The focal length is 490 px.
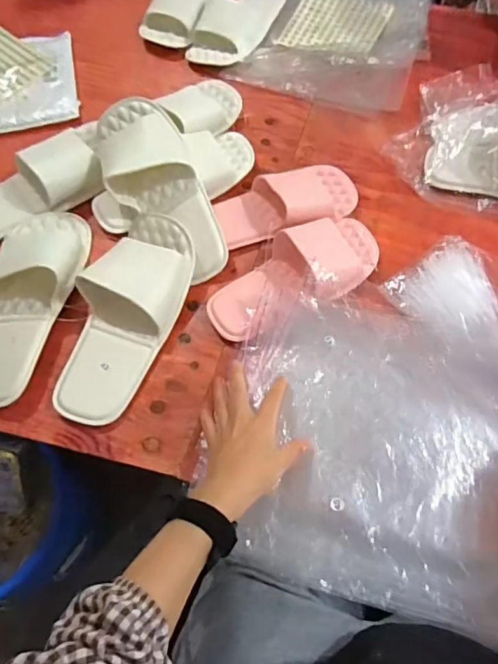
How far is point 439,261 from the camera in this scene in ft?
2.02

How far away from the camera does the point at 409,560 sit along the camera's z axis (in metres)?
0.47

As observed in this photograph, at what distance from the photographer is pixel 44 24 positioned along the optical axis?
0.94 meters

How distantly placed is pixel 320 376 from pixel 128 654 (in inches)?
13.16

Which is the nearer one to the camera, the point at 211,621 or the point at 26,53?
the point at 211,621

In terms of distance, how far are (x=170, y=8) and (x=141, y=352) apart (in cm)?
61.1

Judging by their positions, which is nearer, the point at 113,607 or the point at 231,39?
the point at 113,607

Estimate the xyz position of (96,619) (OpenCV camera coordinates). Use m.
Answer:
(-0.101, 0.198, 0.341)

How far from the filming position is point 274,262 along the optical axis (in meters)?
0.65

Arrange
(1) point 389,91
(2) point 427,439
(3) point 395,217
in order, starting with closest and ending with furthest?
(2) point 427,439 → (3) point 395,217 → (1) point 389,91

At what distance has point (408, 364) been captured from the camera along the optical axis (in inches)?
21.94

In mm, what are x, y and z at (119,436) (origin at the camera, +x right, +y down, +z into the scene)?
(-141, 121, 572)

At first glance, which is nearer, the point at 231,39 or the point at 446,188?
the point at 446,188

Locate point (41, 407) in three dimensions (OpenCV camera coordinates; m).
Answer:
(-0.233, 0.090, 0.596)

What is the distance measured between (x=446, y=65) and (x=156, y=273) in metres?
0.60

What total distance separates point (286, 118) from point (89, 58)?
1.184 ft

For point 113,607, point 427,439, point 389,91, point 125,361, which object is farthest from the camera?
point 389,91

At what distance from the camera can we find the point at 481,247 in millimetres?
641

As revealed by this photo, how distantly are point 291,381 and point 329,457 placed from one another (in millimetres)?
99

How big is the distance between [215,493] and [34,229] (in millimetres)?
457

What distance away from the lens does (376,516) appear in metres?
0.49

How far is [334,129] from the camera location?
76.7 cm

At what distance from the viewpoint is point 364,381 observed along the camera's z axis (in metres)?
0.56
